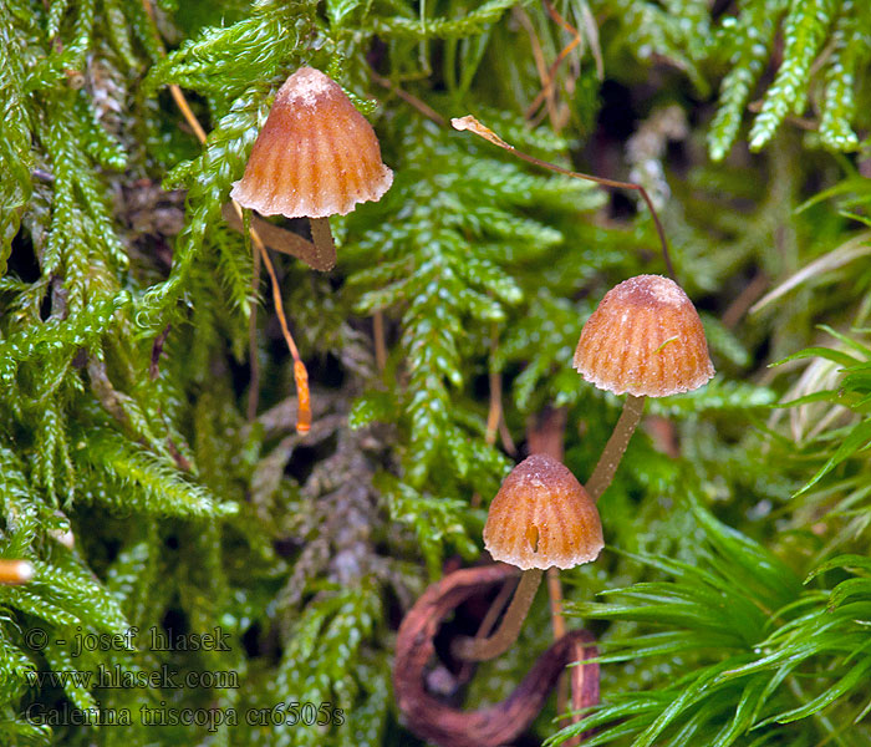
How much is the width of the mushroom @ 641,355 (centimetres)? Just the number. 0.7
Could you work out the distance between the thin pale stem @ 577,174 and the conical mushroom cap @ 312,153 (centimetres)? Just the number. 1.5
distance from the mushroom @ 641,355 to the mushroom stem @ 615,447 (centimetres)? Just the number. 0.8
The thin pale stem @ 577,174 is how far from the camera (centimetres)? Just the number. 6.9
